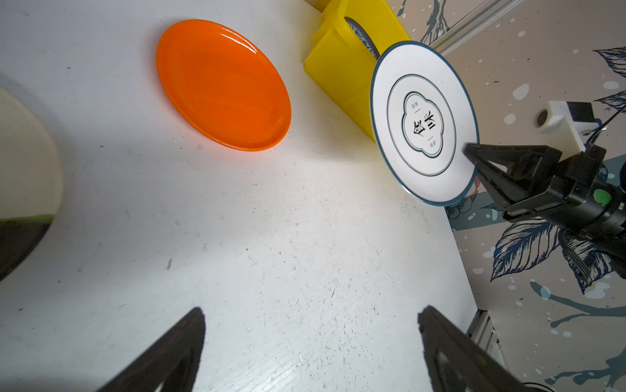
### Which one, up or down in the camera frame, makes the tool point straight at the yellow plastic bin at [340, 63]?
Up

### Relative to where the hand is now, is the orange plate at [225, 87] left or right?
Left

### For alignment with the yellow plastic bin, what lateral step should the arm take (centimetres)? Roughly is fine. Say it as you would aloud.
Five centimetres right

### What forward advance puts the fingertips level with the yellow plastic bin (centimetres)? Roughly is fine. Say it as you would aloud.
Thirty-three centimetres

